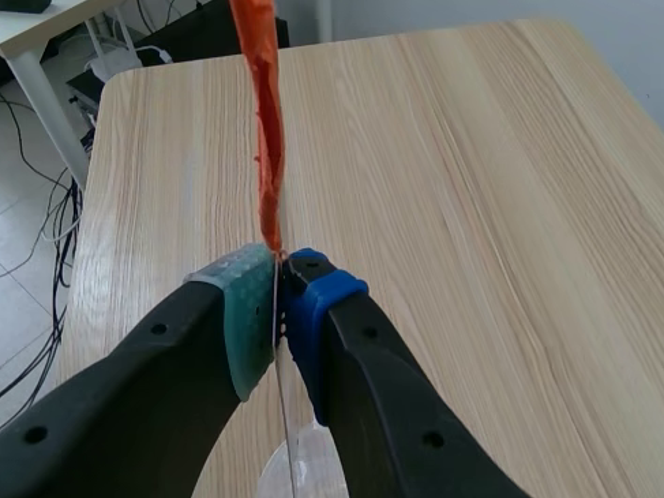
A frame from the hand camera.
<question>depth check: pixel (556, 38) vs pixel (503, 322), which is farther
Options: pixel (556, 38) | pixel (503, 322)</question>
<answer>pixel (556, 38)</answer>
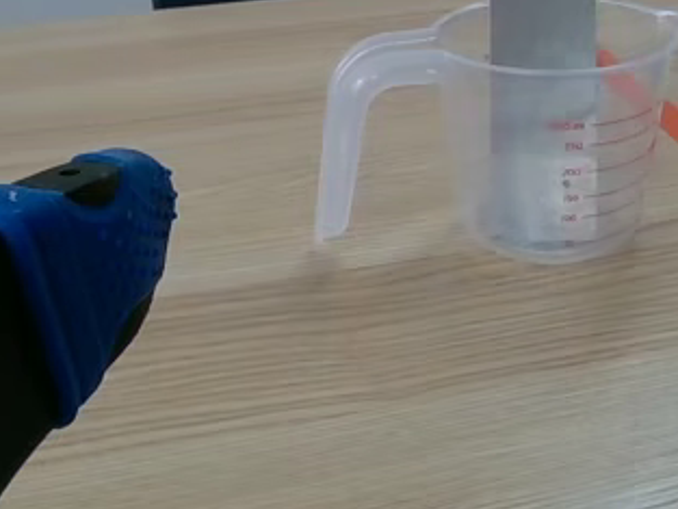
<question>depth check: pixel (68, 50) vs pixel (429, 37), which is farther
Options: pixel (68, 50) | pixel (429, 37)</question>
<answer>pixel (68, 50)</answer>
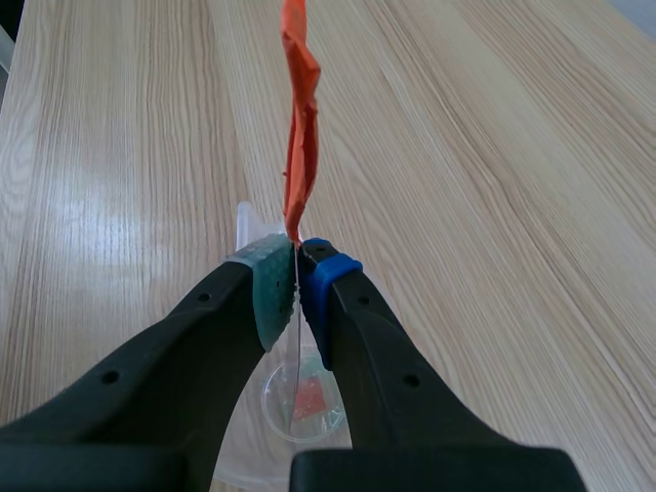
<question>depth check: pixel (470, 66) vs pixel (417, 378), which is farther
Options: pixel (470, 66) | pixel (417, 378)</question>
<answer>pixel (470, 66)</answer>
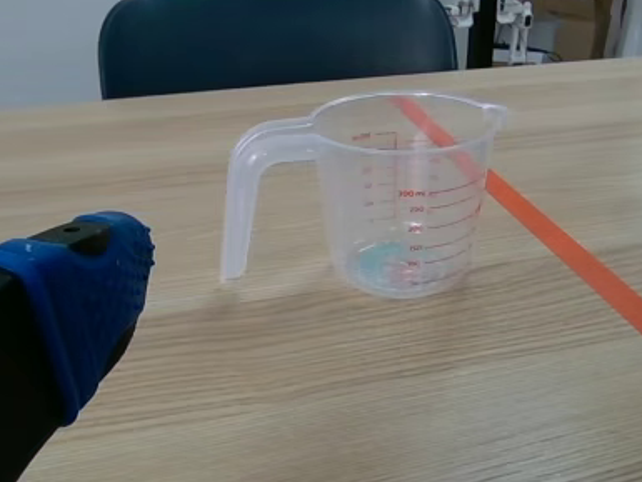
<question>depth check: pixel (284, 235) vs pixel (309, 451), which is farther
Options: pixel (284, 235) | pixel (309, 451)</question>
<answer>pixel (284, 235)</answer>
